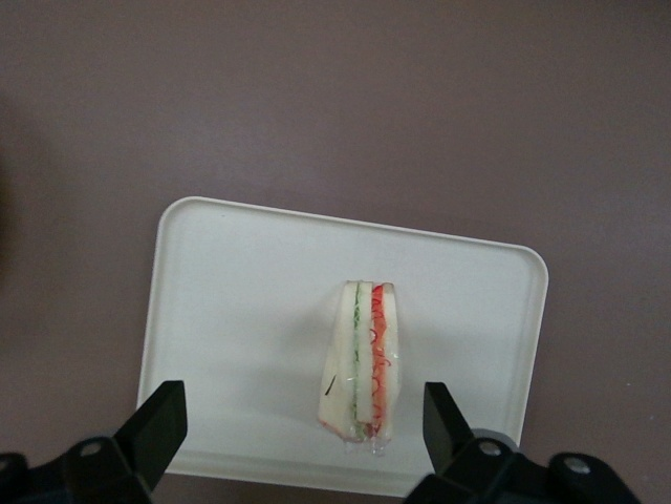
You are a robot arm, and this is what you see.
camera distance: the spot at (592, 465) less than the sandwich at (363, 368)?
Yes
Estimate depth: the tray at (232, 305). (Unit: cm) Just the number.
39.0
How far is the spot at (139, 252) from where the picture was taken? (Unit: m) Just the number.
0.385
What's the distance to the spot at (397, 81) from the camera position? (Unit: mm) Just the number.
389
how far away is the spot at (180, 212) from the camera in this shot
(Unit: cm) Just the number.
38.1
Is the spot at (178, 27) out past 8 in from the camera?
Yes
